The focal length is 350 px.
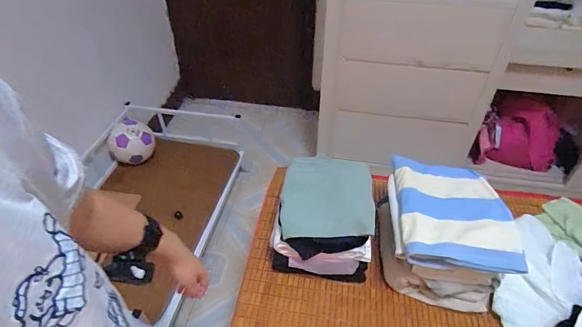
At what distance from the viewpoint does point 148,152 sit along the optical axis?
64.98 inches

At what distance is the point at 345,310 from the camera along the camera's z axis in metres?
0.863

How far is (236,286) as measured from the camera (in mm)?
1481

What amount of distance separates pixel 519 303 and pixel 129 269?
2.874ft

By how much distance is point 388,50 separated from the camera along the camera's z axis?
151.2 centimetres

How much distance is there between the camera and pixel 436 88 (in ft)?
5.107

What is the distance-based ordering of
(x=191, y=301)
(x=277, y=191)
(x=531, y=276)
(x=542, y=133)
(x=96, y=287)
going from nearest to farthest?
1. (x=96, y=287)
2. (x=531, y=276)
3. (x=277, y=191)
4. (x=191, y=301)
5. (x=542, y=133)

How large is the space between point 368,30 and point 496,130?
92.8cm

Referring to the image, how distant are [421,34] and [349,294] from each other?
1.060m

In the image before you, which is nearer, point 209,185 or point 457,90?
point 457,90

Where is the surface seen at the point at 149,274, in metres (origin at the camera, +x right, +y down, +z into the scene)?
(-0.218, 0.170, 0.544)

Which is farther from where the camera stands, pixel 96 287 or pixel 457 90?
pixel 457 90

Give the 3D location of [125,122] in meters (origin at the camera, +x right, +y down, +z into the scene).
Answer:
(-0.774, -0.192, 1.663)

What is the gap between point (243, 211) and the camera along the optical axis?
1735mm

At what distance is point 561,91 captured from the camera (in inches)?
63.70

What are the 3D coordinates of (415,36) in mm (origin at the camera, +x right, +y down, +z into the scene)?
(500, -511, 1424)

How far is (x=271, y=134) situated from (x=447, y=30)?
3.619 ft

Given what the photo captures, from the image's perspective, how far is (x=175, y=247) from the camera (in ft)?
1.987

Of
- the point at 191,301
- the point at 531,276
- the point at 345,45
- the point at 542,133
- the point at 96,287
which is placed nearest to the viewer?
the point at 96,287

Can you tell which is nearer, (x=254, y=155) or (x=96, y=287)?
(x=96, y=287)

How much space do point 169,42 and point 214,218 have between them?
1204 mm

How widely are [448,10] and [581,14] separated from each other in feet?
2.699

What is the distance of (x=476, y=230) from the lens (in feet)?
2.573
